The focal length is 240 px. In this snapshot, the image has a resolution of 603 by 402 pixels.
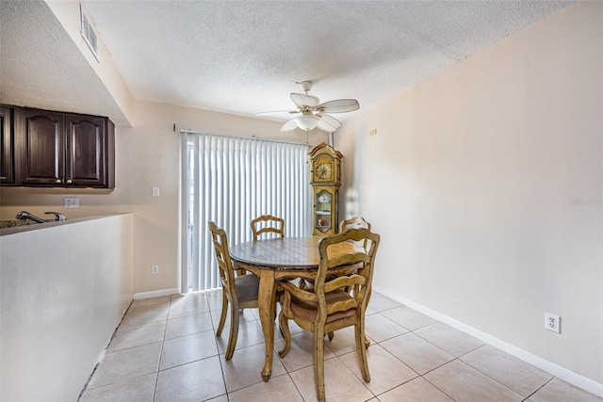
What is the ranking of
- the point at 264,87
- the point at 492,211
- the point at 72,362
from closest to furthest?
1. the point at 72,362
2. the point at 492,211
3. the point at 264,87

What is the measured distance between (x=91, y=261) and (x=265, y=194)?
2204mm

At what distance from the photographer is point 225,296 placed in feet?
6.86

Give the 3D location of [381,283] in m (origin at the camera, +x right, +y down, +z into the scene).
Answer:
(1.05, 1.09, 3.22)

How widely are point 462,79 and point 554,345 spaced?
2222 mm

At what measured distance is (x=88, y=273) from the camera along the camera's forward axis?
64.3 inches

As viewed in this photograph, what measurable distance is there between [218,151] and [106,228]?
168 cm

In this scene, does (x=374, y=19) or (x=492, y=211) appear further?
(x=492, y=211)

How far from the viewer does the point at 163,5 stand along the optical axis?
1578 mm

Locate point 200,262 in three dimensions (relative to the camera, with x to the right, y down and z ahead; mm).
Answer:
(-1356, 820, 3273)

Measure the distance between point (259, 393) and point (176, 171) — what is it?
2.67 meters

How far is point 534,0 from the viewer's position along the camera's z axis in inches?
61.8

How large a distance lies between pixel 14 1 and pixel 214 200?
240 cm

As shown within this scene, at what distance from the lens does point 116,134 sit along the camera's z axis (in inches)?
116

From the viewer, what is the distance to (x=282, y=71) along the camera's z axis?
238 cm

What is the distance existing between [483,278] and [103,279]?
124 inches

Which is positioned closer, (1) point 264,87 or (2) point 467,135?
(2) point 467,135

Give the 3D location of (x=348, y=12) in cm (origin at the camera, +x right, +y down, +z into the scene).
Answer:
(31, -127, 165)

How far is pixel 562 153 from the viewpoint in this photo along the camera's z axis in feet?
5.45

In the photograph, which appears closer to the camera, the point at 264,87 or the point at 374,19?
the point at 374,19

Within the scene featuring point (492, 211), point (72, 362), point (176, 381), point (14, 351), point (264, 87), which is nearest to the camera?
point (14, 351)

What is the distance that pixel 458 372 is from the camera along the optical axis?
1728mm

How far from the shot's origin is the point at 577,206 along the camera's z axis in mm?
1604
